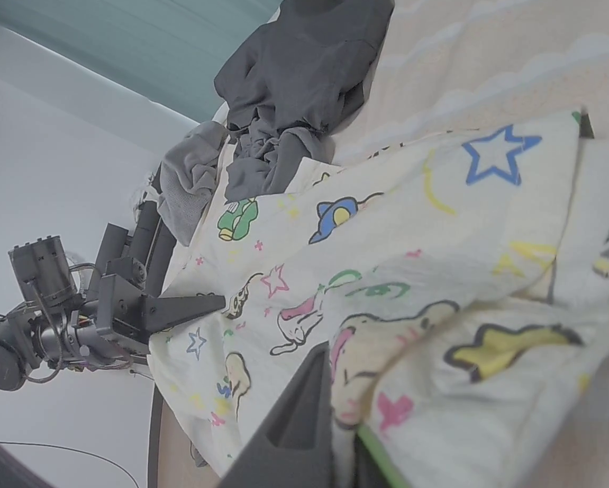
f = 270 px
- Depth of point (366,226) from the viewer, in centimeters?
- 12.3 centimeters.
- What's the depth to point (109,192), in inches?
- 76.8 inches.
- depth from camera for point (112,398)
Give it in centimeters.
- 186.7 centimeters.
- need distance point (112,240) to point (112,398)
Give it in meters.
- 1.268 meters.
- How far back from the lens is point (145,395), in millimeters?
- 2026 millimeters.
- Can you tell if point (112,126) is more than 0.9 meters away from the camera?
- Yes.
